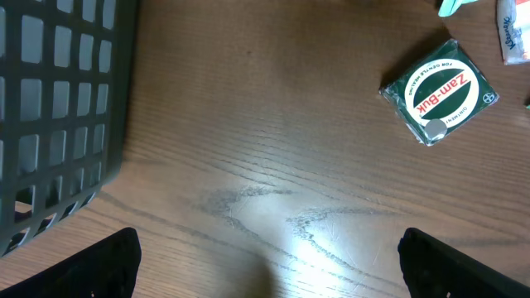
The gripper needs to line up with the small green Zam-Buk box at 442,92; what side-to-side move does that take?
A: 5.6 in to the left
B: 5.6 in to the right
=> B
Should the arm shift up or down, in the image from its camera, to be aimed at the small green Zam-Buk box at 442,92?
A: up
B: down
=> A
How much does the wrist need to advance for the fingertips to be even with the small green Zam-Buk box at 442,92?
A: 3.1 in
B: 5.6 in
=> B
